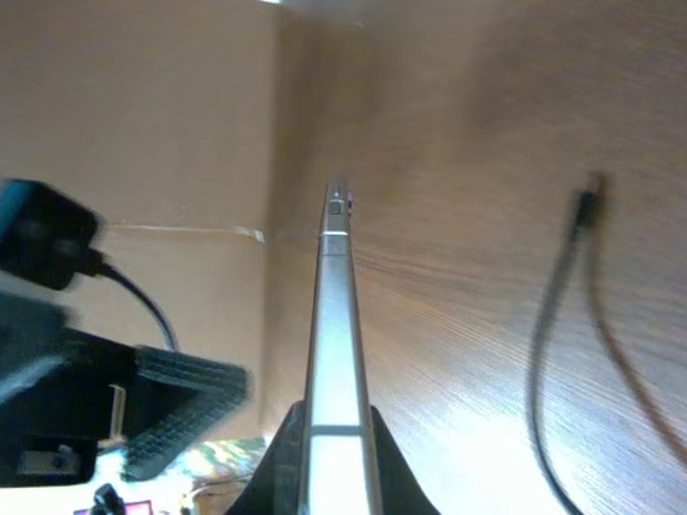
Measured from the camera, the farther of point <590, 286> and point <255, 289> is point <255, 289>.
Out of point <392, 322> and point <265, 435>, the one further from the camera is point <265, 435>.
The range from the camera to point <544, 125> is 0.259m.
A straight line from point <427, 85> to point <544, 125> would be 0.138m long.
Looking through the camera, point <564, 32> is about 0.246m away.
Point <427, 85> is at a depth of 0.372m.
